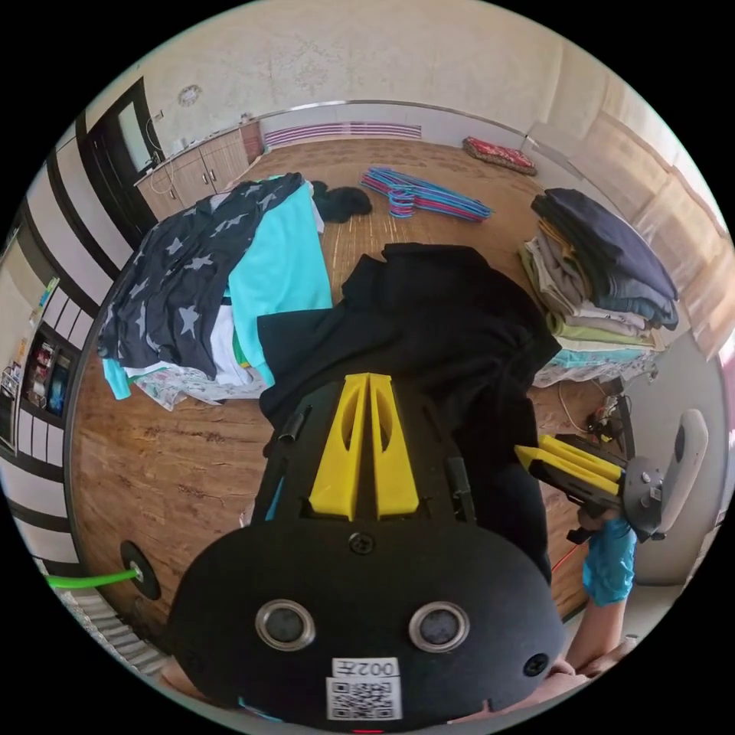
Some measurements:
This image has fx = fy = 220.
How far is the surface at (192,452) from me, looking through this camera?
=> 33.6 inches
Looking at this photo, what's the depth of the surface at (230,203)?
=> 18.7 inches
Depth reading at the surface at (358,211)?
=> 21.9 inches
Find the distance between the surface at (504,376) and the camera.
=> 13.1 inches
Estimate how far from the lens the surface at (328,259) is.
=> 19.1 inches
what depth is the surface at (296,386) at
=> 12.6 inches
